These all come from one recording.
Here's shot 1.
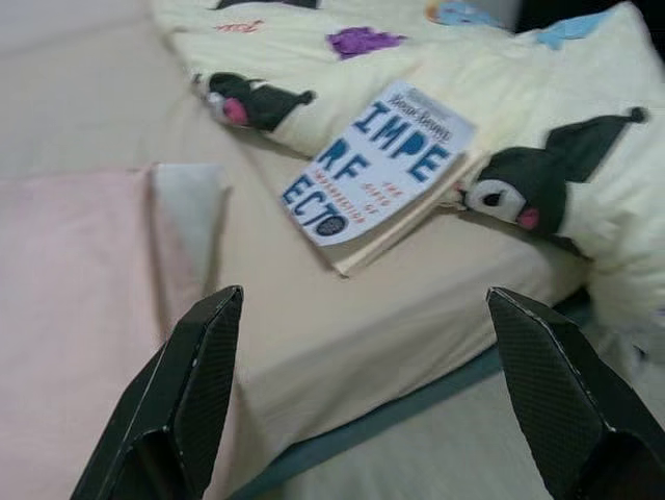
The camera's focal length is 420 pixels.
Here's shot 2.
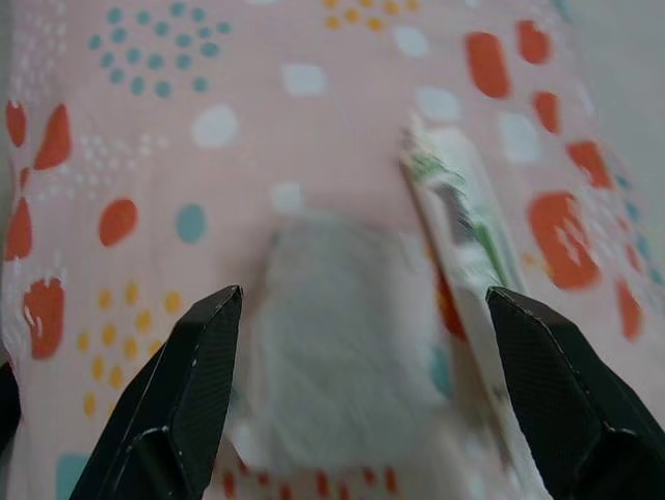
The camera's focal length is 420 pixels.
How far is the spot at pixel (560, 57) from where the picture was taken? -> The distance between the camera and the spot at pixel (560, 57) comes out to 216 mm.
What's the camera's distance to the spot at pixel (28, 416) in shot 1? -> Seen from the camera, the spot at pixel (28, 416) in shot 1 lies at a depth of 269 mm.
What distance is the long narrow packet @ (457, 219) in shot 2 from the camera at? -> The depth of the long narrow packet @ (457, 219) in shot 2 is 157 mm.
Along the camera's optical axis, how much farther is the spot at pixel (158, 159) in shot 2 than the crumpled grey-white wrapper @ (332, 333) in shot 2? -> The camera's distance to the spot at pixel (158, 159) in shot 2 is greater than its distance to the crumpled grey-white wrapper @ (332, 333) in shot 2 by 36 mm.
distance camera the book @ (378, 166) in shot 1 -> From where the picture was taken, the book @ (378, 166) in shot 1 is about 474 mm away.
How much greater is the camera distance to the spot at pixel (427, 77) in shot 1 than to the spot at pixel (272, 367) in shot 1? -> Taking the spot at pixel (272, 367) in shot 1 as the reference, the spot at pixel (427, 77) in shot 1 is farther away by 112 mm.
